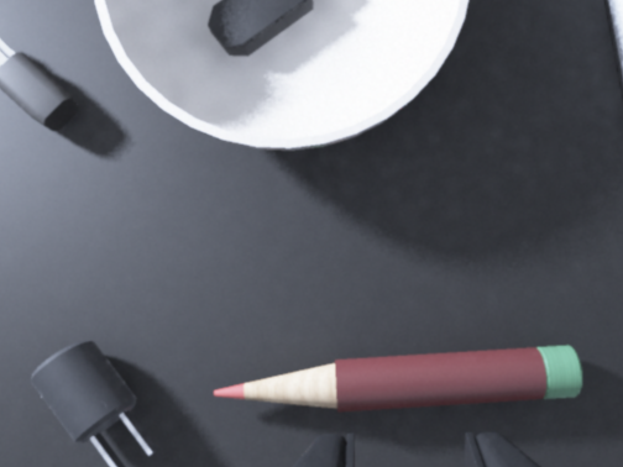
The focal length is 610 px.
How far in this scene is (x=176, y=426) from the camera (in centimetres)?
23.0

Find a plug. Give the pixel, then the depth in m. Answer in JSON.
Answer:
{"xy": [267, 4], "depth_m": 0.240}

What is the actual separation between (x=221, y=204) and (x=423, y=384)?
0.341 ft

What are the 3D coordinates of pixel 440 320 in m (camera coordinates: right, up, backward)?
(0.050, -0.034, -0.231)

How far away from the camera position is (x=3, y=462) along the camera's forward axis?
232 millimetres

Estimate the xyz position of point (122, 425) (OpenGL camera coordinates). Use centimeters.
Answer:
(-7.1, -7.3, -23.1)

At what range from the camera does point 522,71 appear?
24.5cm

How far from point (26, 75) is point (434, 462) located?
0.212m

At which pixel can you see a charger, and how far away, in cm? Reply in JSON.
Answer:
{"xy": [89, 398], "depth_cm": 21.0}

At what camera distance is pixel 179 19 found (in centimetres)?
24.7

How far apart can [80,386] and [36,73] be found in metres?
0.119

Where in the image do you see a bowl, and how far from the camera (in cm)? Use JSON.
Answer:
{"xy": [309, 63], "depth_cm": 24.6}

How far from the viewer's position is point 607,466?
0.219m

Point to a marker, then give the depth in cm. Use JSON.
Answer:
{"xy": [424, 379], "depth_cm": 21.0}

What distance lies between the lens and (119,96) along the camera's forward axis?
253 mm

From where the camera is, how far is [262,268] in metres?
0.238

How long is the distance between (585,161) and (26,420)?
238 mm

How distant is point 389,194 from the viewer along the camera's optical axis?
24.0 cm
